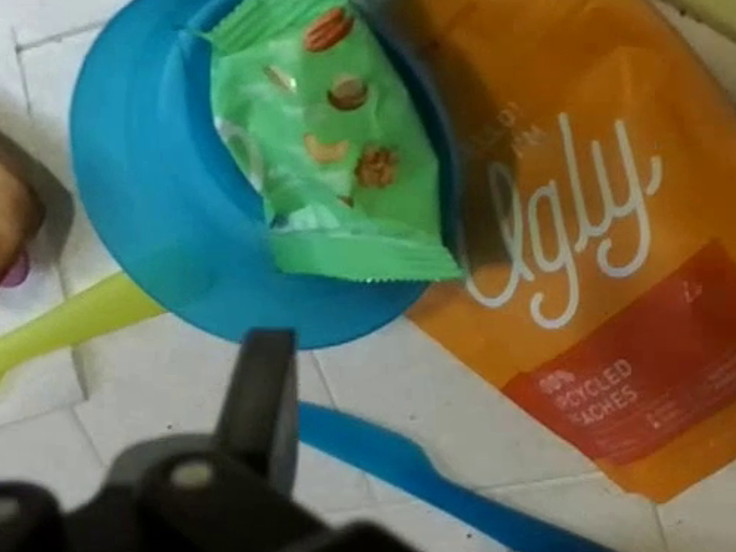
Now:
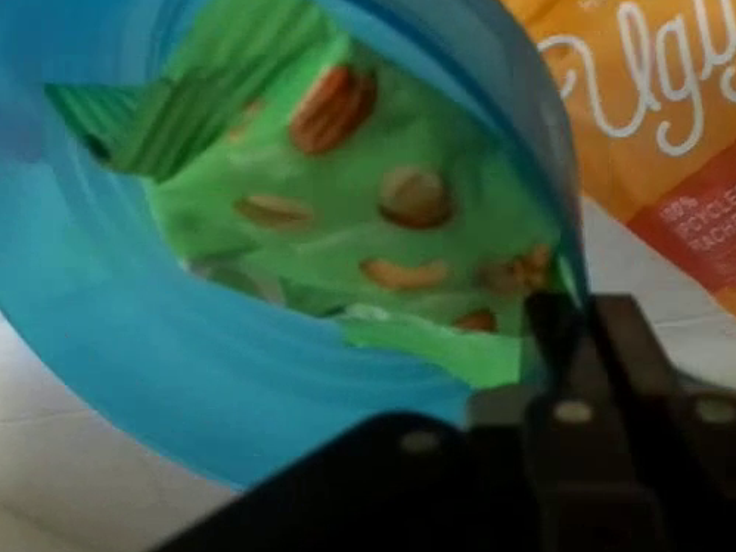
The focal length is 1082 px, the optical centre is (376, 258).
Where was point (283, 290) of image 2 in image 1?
out of view
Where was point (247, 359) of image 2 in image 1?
out of view
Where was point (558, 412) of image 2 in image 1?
on the gripper
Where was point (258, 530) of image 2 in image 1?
on the gripper
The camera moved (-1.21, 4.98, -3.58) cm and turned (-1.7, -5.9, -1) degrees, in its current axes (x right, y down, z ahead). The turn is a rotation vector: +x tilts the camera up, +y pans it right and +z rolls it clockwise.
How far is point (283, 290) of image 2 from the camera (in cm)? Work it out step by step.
Match in image 1: out of view, so can't triangulate
Estimated depth ~ 18.5 cm
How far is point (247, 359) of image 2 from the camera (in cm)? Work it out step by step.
Match in image 1: out of view, so can't triangulate
Estimated depth ~ 24.1 cm
